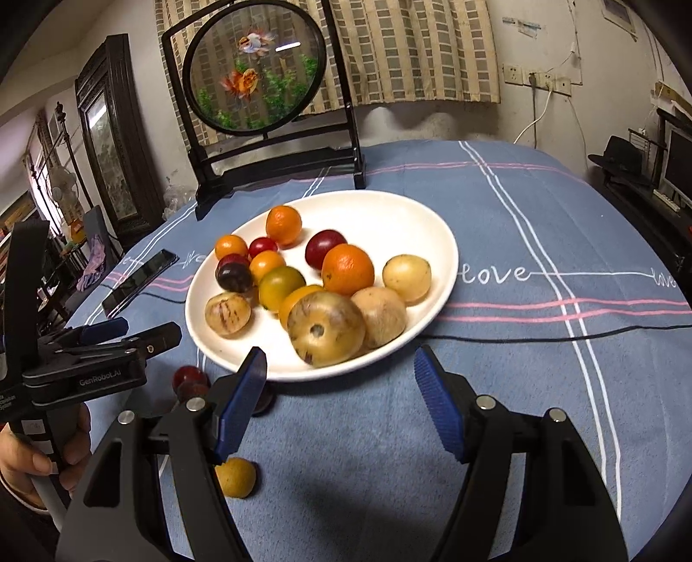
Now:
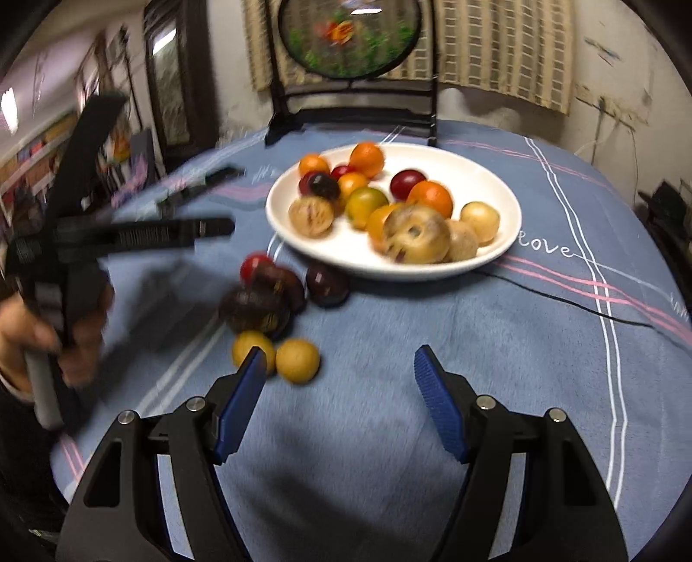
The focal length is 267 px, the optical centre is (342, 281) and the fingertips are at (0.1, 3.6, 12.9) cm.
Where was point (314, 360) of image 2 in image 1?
[250, 475]
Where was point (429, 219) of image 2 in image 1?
[332, 310]
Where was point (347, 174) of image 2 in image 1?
[260, 253]
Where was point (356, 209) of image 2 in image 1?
[268, 299]
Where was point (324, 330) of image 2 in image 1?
[255, 439]
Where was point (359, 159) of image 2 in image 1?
[273, 227]
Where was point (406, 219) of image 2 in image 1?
[306, 317]
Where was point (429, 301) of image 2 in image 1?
[360, 389]
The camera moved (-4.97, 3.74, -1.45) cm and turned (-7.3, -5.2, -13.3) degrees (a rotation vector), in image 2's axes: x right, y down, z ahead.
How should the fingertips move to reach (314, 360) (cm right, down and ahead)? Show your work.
Match in image 1: (250, 475)
Lens distortion: too large to triangulate
Depth by eye: about 14.5 cm
Right of the camera = (x - centre x) * depth / focal length = (314 - 342) * 14.5 / 267 = -1.5 cm
Down from the camera = (y - centre y) * depth / focal length = (360 - 281) * 14.5 / 267 = 4.3 cm
Offset = (right, down, depth) - fingertips = (-1.5, 4.3, 14.5) - (0.1, 3.6, 12.9) = (-1.6, 0.7, 1.6) cm
Would closing now pinch that exact spot? maybe
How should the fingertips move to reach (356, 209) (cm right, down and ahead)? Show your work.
Match in image 1: (268, 299)
Lens distortion: small
Without the rotation = (268, 299) rotated by (7.3, 5.2, 13.3) degrees = (295, 251)
Shift in x = 295 - 356 = -61 px
Pixels from centre = 295 - 342 = -47 px
Depth = (focal length * move right - pixels from centre * move ahead) / shift = (267 * (-4.97) - (-47) * (-1.45)) / (-61) = (-1326.99 - 68.15) / (-61) = -1395.14 / (-61) = 22.9 cm
Right of the camera: about 1.2 cm
Down from the camera: about -6.4 cm
Offset = (right, down, depth) - fingertips = (1.2, -6.4, 22.9) - (0.1, 3.6, 12.9) = (1.1, -10.0, 10.0) cm
Would closing now pinch that exact spot? no
